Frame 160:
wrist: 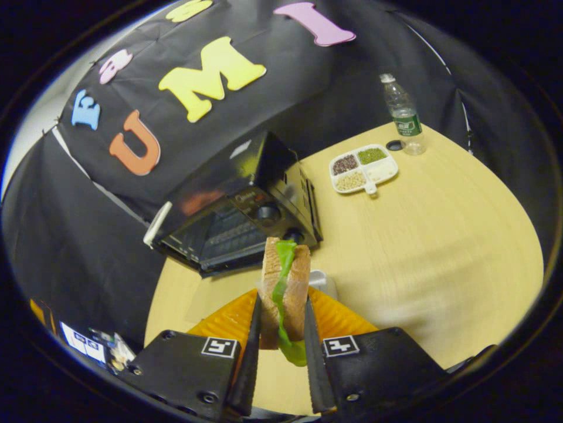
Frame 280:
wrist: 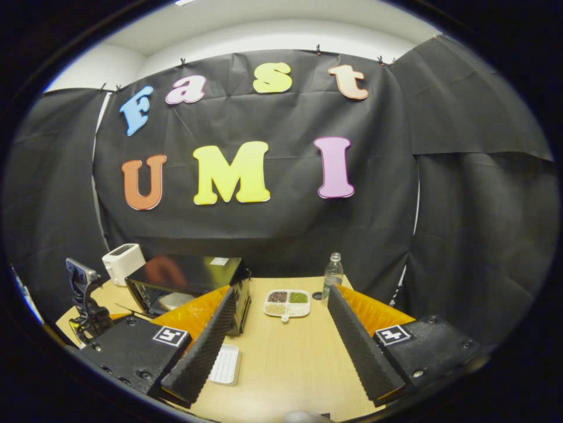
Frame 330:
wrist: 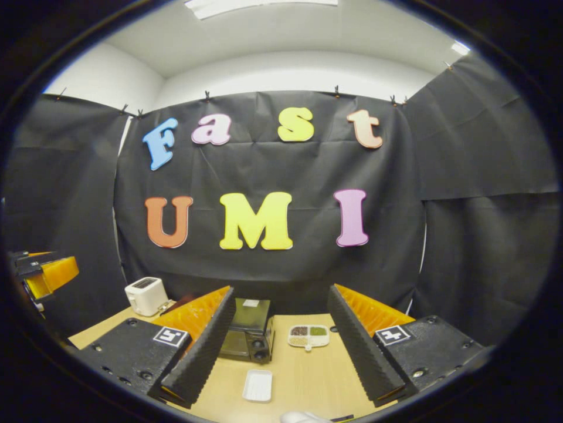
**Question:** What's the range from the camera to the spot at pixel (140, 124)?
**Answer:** The spot at pixel (140, 124) is at a depth of 33.7 inches.

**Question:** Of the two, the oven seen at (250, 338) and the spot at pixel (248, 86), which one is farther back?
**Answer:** Checking the oven seen at (250, 338) against the spot at pixel (248, 86), the farther from the camera turns out to be the spot at pixel (248, 86).

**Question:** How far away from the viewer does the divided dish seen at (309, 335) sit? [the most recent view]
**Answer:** The depth of the divided dish seen at (309, 335) is 22.2 inches.

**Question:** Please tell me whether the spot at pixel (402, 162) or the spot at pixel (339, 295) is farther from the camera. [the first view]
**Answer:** When the spot at pixel (402, 162) and the spot at pixel (339, 295) are compared by camera distance, the farther is the spot at pixel (402, 162).

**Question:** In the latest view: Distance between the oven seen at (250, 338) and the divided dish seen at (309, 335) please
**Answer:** Between the oven seen at (250, 338) and the divided dish seen at (309, 335), the distance is 11.4 inches.

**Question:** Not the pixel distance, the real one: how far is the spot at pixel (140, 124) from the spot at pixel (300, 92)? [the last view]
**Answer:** The vector from the spot at pixel (140, 124) to the spot at pixel (300, 92) has a length of 41.4 inches.

